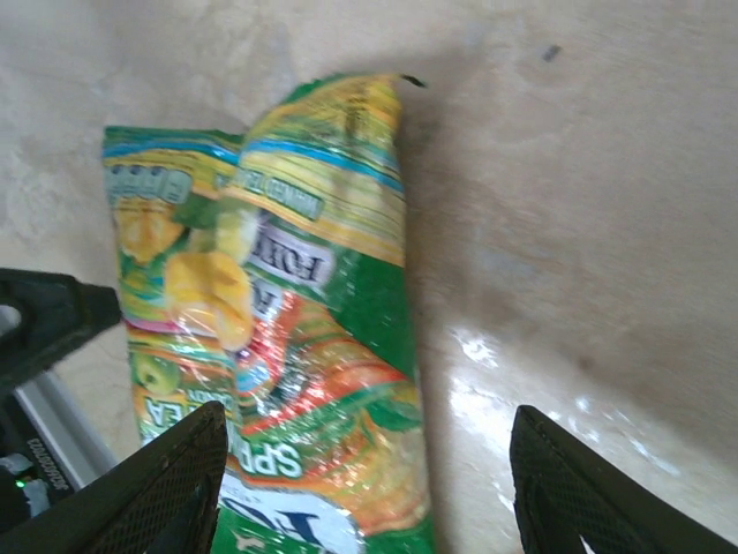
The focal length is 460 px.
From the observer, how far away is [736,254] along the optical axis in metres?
0.10

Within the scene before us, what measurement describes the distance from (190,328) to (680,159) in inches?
5.45

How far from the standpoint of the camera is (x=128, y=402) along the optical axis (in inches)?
9.18

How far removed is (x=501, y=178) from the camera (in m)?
0.12

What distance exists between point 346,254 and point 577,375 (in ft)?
0.22

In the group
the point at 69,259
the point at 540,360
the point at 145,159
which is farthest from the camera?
the point at 69,259

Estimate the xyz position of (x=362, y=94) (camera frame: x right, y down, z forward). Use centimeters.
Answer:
(-0.1, -4.6, 11.6)

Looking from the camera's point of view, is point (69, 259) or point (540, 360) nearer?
point (540, 360)

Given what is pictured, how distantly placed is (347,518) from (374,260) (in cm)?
7.4

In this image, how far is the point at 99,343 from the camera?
0.797ft

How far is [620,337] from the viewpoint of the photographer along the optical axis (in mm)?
109

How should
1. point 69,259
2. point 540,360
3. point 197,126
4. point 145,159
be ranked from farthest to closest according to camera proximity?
1. point 69,259
2. point 197,126
3. point 145,159
4. point 540,360

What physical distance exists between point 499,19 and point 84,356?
262 millimetres

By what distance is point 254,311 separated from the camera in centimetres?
12.3

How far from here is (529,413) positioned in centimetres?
8.9

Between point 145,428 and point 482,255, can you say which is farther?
point 145,428

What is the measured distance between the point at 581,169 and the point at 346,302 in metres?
0.07

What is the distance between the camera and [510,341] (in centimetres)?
12.3

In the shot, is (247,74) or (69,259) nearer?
(247,74)

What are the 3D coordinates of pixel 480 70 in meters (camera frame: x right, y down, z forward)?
(0.030, -0.054, 0.121)

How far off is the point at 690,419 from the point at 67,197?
0.945ft

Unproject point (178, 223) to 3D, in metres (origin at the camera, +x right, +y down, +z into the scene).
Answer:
(-0.061, -0.016, 0.147)

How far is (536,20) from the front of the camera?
112 mm
